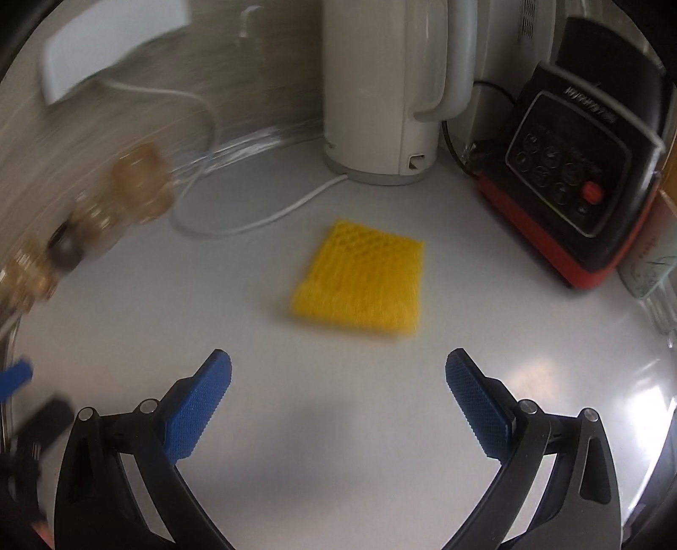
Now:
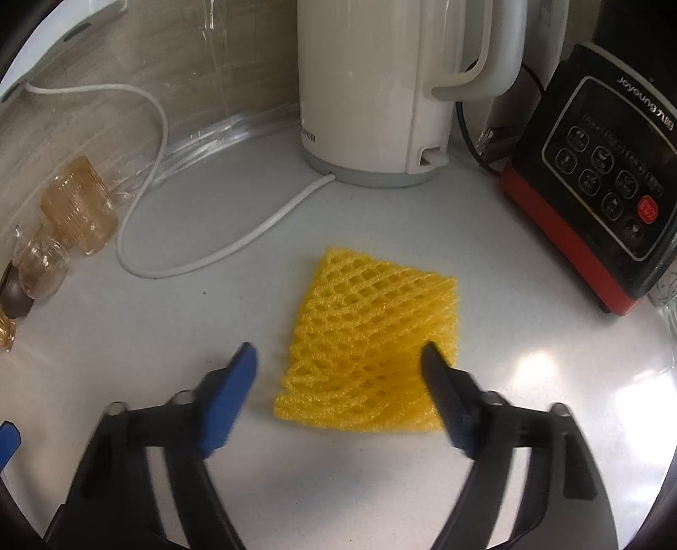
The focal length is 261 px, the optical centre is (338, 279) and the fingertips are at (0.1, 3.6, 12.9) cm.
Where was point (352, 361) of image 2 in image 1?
[347, 283]
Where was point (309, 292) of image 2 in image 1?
[322, 245]
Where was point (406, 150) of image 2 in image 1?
[398, 157]
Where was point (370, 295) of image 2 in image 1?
[362, 247]
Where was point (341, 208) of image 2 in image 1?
[350, 198]
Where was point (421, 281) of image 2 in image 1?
[398, 241]
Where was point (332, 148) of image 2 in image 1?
[346, 154]
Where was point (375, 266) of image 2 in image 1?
[367, 231]
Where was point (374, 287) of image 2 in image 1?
[365, 243]
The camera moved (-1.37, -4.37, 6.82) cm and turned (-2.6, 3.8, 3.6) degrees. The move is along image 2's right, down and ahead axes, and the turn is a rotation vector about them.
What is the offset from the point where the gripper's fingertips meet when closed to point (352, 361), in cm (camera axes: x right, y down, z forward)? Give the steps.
In image 1: (347, 283)
Lens distortion: small
Corrected for the turn = (347, 283) rotated by (2.6, -3.8, -3.6) degrees = (330, 271)
Parallax in y = 271 - 361 = -90 px
Pixels from centre = 271 - 279 = -8 px
Depth = (focal length * move down - pixels from centre * move ahead) / parallax = (261 * (-4.37) - (-8) * 6.82) / (-90) = (-1140.57 - (-54.56)) / (-90) = -1086.01 / (-90) = 12.1 cm
Right of the camera = (x - centre x) * depth / focal length = (352 - 338) * 12.1 / 261 = 0.6 cm
Down from the camera = (y - centre y) * depth / focal length = (361 - 279) * 12.1 / 261 = 3.8 cm
Offset = (right, down, depth) - fingertips = (0.6, 3.8, 12.1) - (0.1, 3.6, 12.9) = (0.5, 0.2, -0.8) cm
Would closing now pinch that exact spot? yes
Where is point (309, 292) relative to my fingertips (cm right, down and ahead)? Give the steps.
In image 1: (322, 245)
Lens distortion: small
Corrected for the turn = (322, 245) rotated by (2.6, -3.8, -3.6) degrees = (302, 234)
Parallax in y = 234 - 292 = -58 px
Pixels from centre = 234 - 279 = -45 px
Depth = (focal length * move down - pixels from centre * move ahead) / parallax = (261 * (-4.37) - (-45) * 6.82) / (-58) = (-1140.57 - (-306.9)) / (-58) = -833.67 / (-58) = 14.4 cm
Right of the camera = (x - centre x) * depth / focal length = (309 - 338) * 14.4 / 261 = -1.6 cm
Down from the camera = (y - centre y) * depth / focal length = (292 - 279) * 14.4 / 261 = 0.7 cm
Offset = (right, down, depth) - fingertips = (-1.6, 0.7, 14.4) - (0.1, 3.6, 12.9) = (-1.7, -2.9, 1.5) cm
Would closing now pinch that exact spot? no
